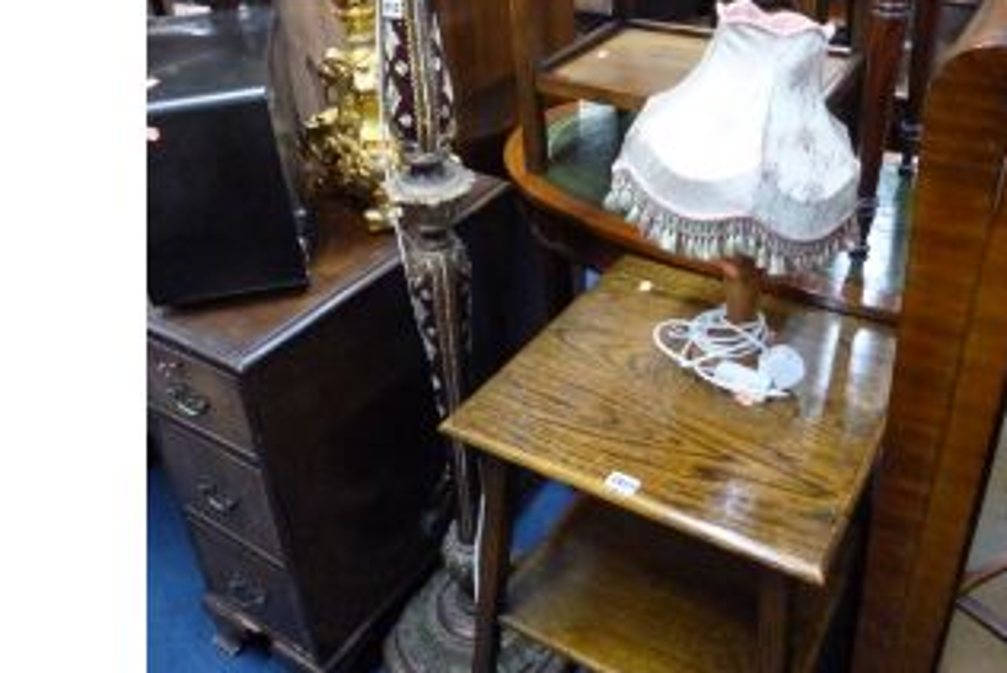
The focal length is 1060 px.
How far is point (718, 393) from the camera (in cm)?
121.0
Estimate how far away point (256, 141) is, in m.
1.29
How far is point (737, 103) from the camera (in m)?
1.08
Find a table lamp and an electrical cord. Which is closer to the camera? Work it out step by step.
Table lamp: at (744, 186), depth ≈ 105.4 cm
Electrical cord: at (728, 355), depth ≈ 124.7 cm
Compare the depths: 105.4 < 124.7
Closer: table lamp
